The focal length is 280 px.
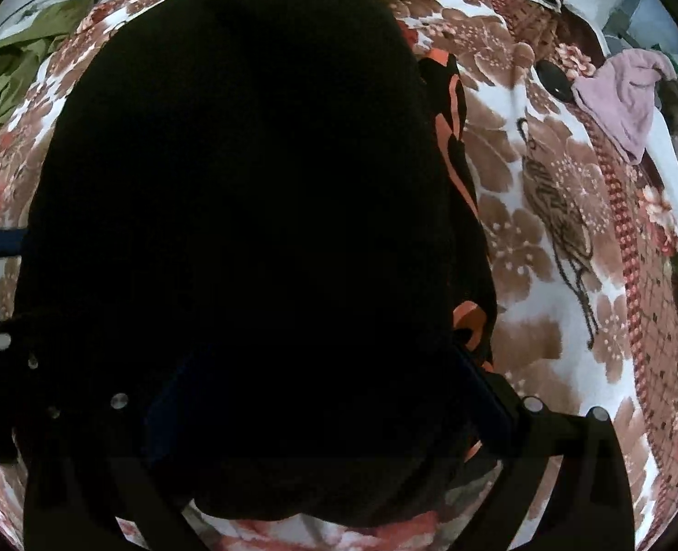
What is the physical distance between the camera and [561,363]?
0.15m

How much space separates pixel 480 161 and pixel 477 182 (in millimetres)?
25

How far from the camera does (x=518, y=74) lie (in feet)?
0.78

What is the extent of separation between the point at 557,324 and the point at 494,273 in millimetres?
70

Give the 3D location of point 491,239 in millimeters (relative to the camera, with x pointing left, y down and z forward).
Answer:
(-106, -25, 173)

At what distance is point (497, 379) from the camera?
0.08 m

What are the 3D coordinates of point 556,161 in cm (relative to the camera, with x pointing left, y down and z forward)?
(-22.8, -11.6, 20.9)

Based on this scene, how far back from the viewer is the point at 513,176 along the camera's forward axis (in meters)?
0.19

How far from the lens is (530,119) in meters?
0.22

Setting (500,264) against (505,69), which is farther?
(505,69)

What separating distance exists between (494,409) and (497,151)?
21.8 centimetres

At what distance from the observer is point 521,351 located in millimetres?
153

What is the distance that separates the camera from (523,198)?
188mm

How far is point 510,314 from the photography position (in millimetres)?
160

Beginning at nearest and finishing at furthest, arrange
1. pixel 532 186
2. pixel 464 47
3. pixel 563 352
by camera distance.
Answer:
pixel 563 352, pixel 532 186, pixel 464 47

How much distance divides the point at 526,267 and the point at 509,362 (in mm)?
69

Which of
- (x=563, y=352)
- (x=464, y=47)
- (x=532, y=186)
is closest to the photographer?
(x=563, y=352)

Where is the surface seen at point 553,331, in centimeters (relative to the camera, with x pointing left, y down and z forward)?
(-15.7, 4.2, 15.8)

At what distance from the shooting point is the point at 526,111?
0.719 ft

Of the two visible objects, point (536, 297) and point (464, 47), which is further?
point (464, 47)

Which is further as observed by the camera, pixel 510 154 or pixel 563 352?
pixel 510 154

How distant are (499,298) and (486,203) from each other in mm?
72

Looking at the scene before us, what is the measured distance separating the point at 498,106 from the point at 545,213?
4.97 inches
